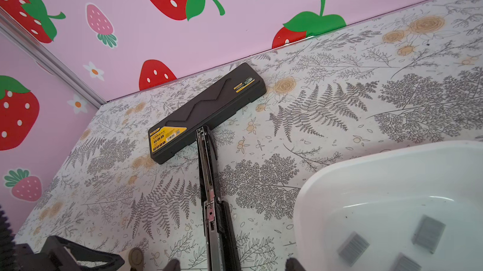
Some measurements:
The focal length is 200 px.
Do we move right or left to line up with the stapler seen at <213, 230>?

left

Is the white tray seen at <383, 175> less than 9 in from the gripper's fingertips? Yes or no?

Yes.

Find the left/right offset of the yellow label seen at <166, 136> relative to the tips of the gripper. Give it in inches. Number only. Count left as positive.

4.9

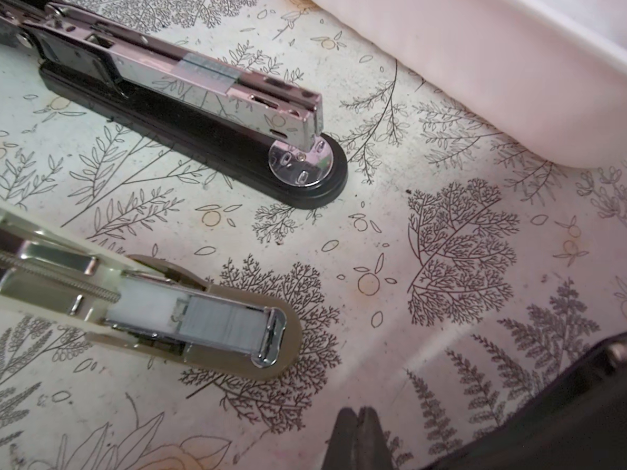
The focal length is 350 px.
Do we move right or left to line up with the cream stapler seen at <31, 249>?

left

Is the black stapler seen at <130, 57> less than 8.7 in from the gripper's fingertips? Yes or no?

Yes.

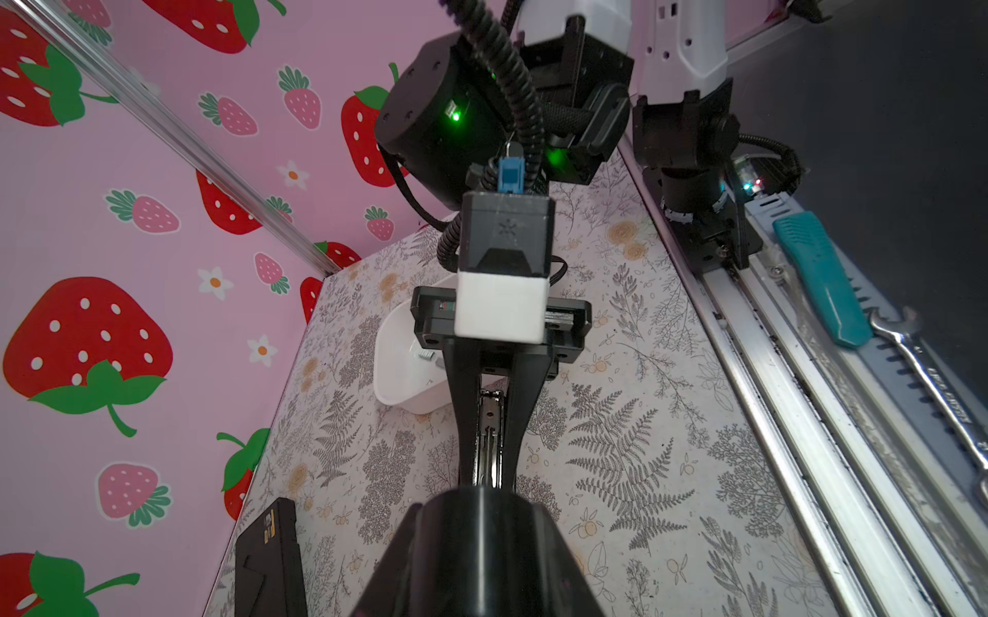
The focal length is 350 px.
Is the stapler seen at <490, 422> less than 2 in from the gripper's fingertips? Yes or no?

No.

